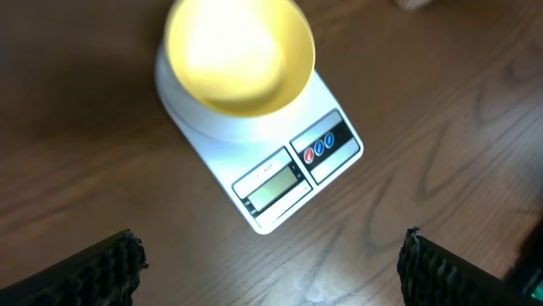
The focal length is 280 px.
1. Work out the vector from the gripper's fingertips to the display, giving x, y, z in m along the camera axes x right, y down, z forward.
[0.003, -0.001, 0.181]
